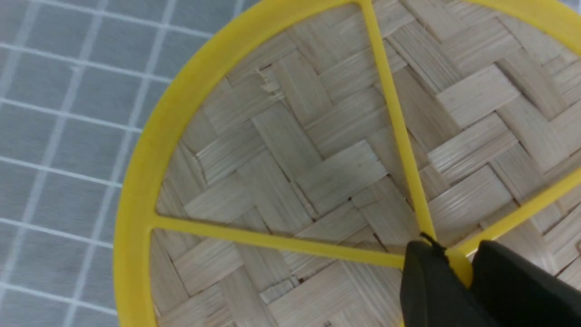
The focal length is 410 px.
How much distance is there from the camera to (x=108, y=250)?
0.916 feet

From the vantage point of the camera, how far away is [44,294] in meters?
0.276

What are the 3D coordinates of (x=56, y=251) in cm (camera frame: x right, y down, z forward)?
(-16.1, 5.7, 28.1)

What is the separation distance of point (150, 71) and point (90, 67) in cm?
4.7

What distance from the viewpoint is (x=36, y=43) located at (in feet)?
1.008

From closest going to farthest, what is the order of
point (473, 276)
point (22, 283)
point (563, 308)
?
1. point (563, 308)
2. point (473, 276)
3. point (22, 283)

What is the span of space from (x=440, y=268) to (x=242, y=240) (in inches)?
2.91

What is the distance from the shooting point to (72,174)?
291mm

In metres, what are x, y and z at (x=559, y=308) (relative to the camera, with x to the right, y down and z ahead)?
(0.055, 0.029, 0.085)

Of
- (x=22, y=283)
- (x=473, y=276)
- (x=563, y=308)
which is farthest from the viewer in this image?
(x=22, y=283)

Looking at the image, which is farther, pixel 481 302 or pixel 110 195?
pixel 110 195

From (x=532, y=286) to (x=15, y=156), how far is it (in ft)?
1.062

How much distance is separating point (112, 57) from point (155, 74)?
0.037m

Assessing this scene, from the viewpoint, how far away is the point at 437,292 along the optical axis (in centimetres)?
9.0

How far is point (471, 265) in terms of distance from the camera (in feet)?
0.359

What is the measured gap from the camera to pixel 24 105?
30.0 cm

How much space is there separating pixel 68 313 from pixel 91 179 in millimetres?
90

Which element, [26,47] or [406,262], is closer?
[406,262]

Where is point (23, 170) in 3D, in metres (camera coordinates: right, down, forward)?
(-0.190, 0.002, 0.292)

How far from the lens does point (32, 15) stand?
1.021 feet

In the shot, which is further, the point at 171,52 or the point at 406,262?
the point at 171,52

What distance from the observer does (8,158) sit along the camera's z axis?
0.962ft

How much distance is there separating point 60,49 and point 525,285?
33.1cm
